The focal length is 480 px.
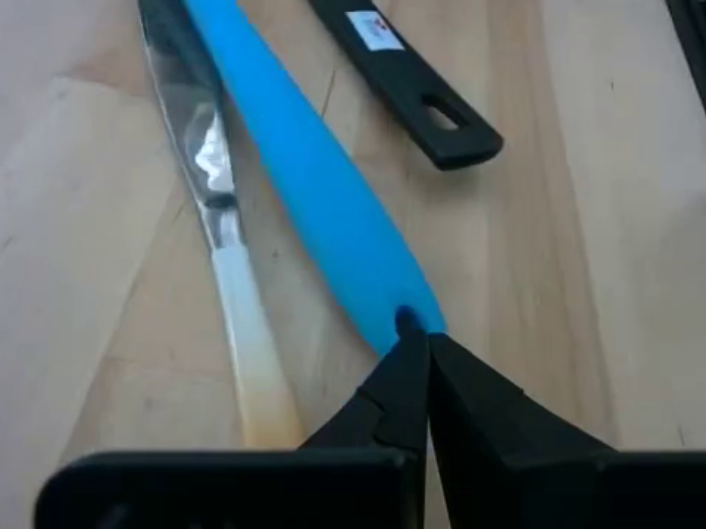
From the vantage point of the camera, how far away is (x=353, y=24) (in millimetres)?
165

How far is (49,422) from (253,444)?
4.3cm

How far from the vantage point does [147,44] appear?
0.489 feet

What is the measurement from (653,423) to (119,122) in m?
0.174

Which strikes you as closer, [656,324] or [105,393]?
[105,393]

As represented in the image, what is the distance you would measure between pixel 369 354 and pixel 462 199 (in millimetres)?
62

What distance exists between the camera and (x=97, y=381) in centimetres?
11.0

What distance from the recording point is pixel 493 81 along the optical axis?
181 millimetres

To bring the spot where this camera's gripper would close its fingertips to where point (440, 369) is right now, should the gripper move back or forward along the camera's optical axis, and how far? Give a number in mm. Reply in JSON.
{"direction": "back", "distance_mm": 24}

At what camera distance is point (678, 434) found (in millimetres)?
124

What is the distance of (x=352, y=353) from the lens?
0.120 meters

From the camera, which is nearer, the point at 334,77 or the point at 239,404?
the point at 239,404

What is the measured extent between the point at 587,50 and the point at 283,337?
182 mm

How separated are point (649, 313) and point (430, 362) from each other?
9.3 centimetres

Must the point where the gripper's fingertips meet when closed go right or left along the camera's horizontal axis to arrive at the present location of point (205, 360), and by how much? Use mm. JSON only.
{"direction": "left", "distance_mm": 52}

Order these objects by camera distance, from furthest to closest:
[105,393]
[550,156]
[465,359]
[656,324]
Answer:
[550,156] > [656,324] > [105,393] > [465,359]

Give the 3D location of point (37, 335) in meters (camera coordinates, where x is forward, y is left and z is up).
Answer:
(0.113, 0.072, -0.016)

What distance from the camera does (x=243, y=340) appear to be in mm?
116

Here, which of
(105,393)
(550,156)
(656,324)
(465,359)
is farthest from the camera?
(550,156)

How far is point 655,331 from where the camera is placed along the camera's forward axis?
0.138 m

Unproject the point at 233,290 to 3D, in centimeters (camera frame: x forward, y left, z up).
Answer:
(12.1, 3.0, -0.6)

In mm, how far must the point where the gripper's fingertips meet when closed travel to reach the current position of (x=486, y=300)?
35

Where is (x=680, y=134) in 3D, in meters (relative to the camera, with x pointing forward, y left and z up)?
(0.184, -0.132, 0.053)

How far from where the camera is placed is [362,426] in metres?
0.064

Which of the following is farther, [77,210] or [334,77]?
[334,77]

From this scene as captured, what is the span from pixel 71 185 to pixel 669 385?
17.6 cm

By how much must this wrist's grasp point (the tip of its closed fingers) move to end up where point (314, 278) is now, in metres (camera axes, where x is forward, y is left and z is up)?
(0.020, 0.027, 0.016)
